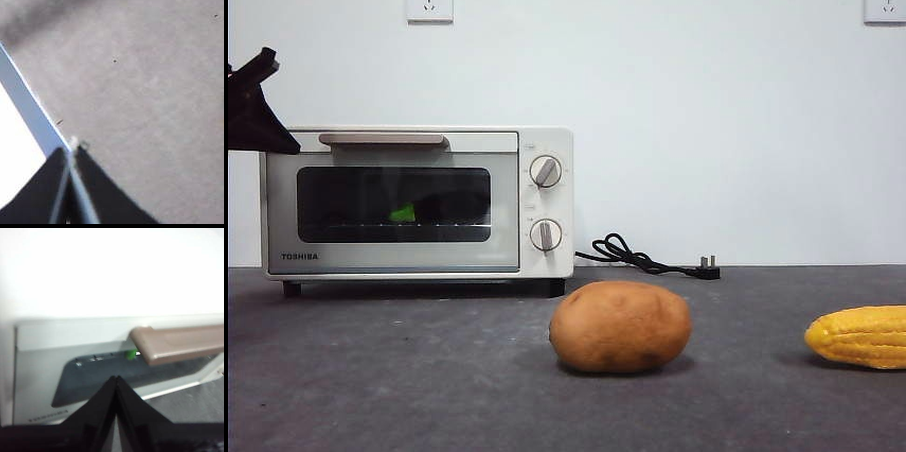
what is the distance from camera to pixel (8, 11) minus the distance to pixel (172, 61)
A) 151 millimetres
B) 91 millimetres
B)
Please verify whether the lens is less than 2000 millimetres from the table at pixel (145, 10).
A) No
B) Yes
B)
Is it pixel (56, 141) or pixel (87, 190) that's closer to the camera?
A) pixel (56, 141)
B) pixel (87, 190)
B)
